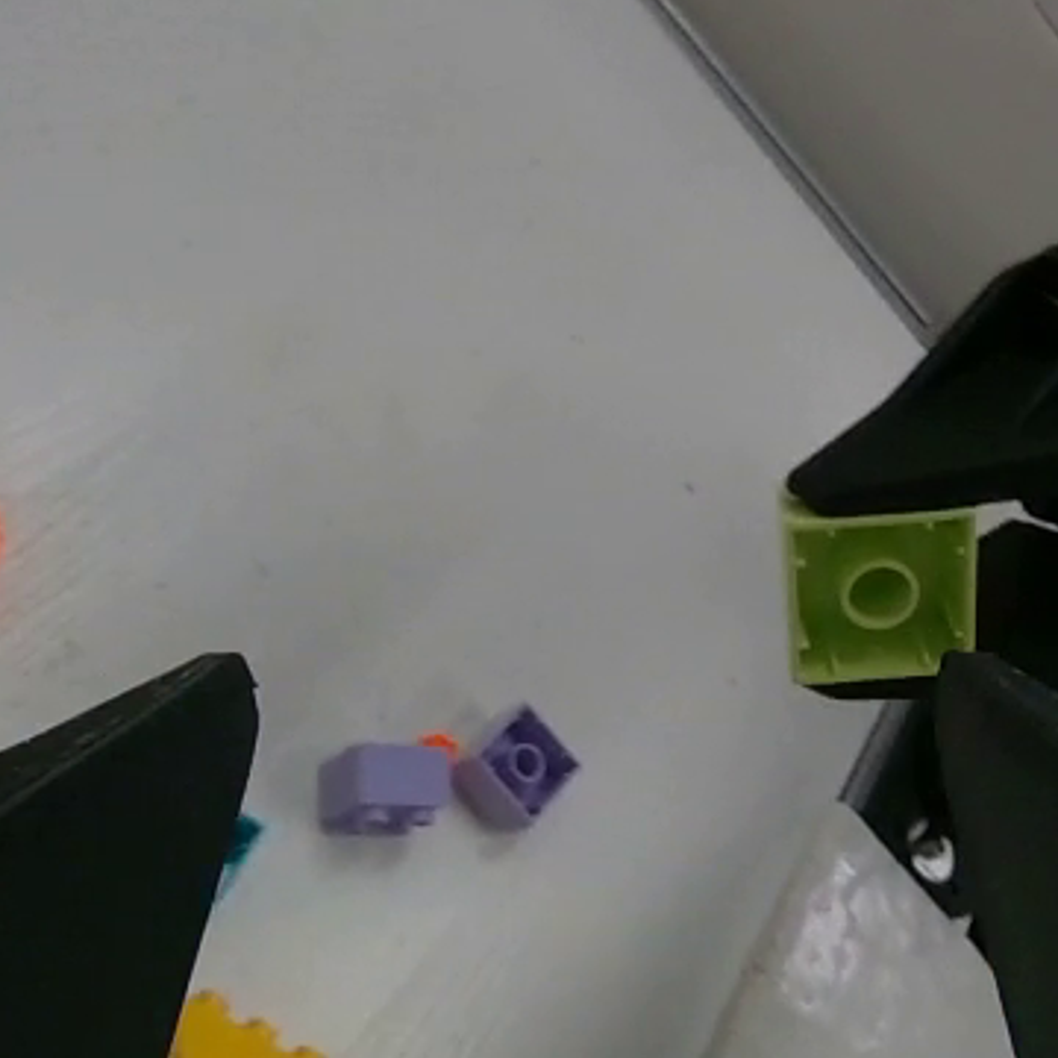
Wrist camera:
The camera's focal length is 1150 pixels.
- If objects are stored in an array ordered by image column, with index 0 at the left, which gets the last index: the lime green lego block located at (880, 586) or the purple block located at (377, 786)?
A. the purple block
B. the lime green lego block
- B.
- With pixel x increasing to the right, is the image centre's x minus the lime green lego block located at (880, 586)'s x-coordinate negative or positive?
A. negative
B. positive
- A.
